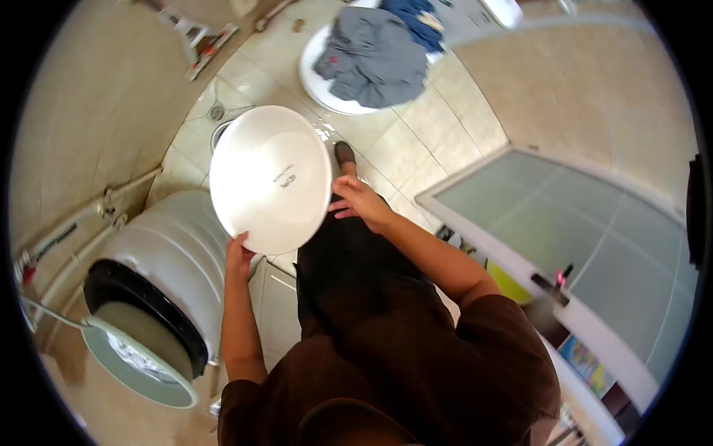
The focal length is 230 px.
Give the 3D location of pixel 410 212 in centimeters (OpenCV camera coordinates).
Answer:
(32.7, 1.0, 138.0)

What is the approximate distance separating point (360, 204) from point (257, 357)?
1.230ft

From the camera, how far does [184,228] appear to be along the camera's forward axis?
74.9cm

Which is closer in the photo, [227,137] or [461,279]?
[461,279]

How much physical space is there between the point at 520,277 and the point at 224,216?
93.2 centimetres

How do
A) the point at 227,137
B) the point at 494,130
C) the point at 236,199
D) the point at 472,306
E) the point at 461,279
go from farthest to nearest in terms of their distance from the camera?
1. the point at 494,130
2. the point at 236,199
3. the point at 227,137
4. the point at 461,279
5. the point at 472,306

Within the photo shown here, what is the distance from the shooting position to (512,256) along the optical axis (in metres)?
0.648

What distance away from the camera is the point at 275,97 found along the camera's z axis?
96.6 cm

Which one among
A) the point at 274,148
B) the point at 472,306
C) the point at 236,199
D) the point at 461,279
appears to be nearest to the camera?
the point at 472,306

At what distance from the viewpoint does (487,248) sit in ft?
2.469

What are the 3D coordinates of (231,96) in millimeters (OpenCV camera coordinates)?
(-624, -566, 902)

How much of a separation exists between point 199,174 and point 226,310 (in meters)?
0.878

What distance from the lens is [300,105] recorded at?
1.008 metres

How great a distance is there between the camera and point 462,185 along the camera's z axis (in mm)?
1142

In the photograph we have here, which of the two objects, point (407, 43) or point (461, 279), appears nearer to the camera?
point (461, 279)

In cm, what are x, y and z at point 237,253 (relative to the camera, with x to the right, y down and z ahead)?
(-28.3, 10.0, 48.0)

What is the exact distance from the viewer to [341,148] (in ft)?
3.730

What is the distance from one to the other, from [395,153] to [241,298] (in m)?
1.060

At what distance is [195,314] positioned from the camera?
484 mm

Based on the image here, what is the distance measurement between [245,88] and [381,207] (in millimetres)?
975

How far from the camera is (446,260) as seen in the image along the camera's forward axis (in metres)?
0.351

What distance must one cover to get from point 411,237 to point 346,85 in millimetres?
525

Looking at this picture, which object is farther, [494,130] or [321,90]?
[494,130]
